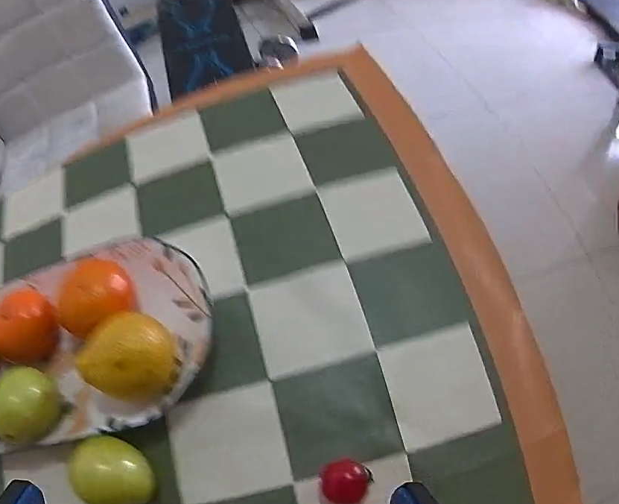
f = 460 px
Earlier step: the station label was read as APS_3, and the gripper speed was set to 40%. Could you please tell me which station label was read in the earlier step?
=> The station label was read as APS_3.
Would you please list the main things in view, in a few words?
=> Plate, orange, yellow, green and red fruits, checkered table, seat
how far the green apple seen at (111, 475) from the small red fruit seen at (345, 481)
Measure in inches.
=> Best guess: 5.9 inches.
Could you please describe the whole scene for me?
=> A table with a green and white checkered covering and an orange border holds a patterned plate of fruit, with more fruit lying outside the plate. Around the table are a pale tiled floor and a light quilted seat.
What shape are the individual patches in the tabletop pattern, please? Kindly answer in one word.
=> Square
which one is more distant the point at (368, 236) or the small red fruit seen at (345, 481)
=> I'd go with the point at (368, 236).
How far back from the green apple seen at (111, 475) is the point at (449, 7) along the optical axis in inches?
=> Roughly 62.0 inches farther from the camera.
